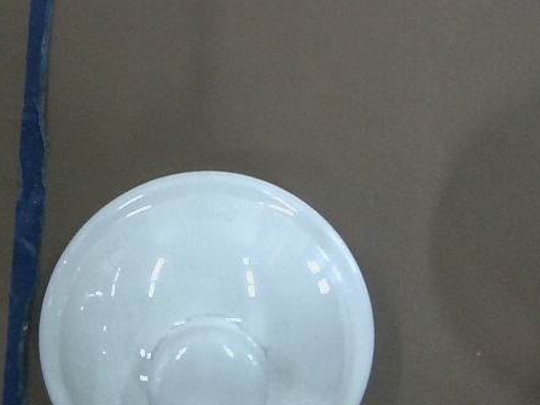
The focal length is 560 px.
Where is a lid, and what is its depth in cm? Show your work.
Location: (207, 300)
Opposite edges: (45, 296), (367, 296)
Size in the image = 367 − 45 = 322 px
Real size ≈ 10.3 cm
Distance from the camera = focal length × real size ÷ size in the image = 560 × 10.3 ÷ 322 = 17.9 cm
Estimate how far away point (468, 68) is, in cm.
19.3
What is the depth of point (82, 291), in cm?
17.6
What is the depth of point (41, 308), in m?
0.191
